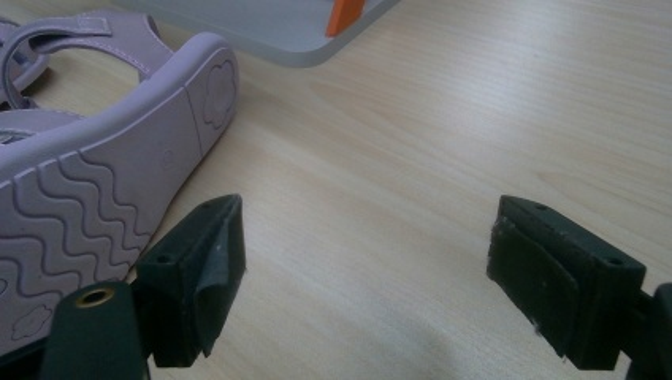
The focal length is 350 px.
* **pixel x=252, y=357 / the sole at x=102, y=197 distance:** 8 cm
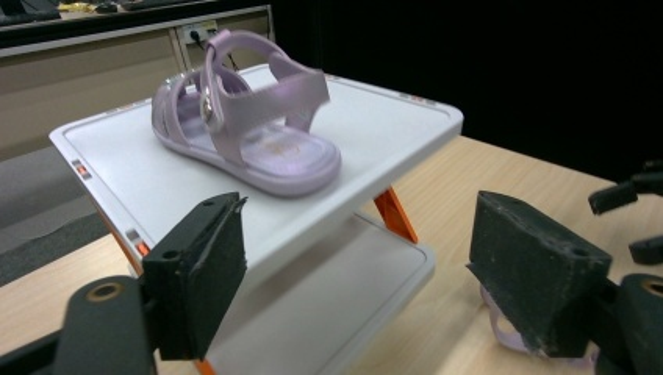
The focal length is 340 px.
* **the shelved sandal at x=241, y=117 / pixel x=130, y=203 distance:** 8 cm
